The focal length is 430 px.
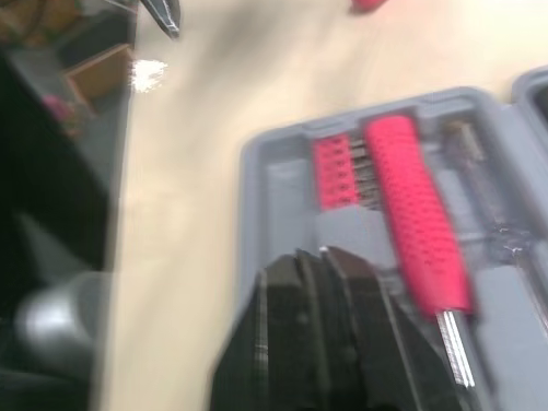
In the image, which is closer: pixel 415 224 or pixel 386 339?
pixel 386 339

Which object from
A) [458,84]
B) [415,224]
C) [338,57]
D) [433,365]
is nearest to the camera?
[433,365]

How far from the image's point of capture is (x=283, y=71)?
0.869ft

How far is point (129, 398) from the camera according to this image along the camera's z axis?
15.7 cm

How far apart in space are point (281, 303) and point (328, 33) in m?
0.249

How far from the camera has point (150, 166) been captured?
0.777ft

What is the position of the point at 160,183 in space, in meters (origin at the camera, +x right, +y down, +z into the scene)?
(-0.059, -0.011, 0.224)

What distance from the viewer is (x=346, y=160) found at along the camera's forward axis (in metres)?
0.186

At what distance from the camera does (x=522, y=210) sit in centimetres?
14.6

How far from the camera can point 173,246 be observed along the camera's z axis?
7.56 inches

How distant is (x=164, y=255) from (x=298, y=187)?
0.066 meters

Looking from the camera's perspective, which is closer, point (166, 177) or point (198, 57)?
point (166, 177)

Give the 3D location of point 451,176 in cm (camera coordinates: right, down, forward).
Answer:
(7.3, -1.2, 17.5)

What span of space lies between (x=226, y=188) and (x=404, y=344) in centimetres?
15.1

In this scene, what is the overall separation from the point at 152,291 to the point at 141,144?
105 mm

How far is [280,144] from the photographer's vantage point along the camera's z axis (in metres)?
0.206

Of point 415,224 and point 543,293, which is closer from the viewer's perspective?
point 543,293

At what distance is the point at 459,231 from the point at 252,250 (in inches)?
3.15

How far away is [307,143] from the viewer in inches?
7.93

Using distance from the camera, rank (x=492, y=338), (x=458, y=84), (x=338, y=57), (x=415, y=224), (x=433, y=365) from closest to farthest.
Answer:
(x=433, y=365) → (x=492, y=338) → (x=415, y=224) → (x=458, y=84) → (x=338, y=57)

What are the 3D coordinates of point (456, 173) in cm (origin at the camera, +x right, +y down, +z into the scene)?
(7.5, -1.3, 17.4)

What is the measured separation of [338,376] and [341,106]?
18.4cm

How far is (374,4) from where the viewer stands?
0.287m
